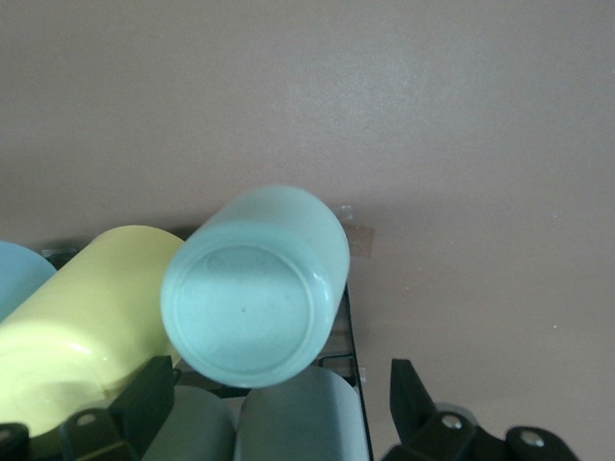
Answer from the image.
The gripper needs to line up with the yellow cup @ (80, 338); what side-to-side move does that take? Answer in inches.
Left by 2.5 in
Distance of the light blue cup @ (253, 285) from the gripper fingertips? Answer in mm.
64 mm
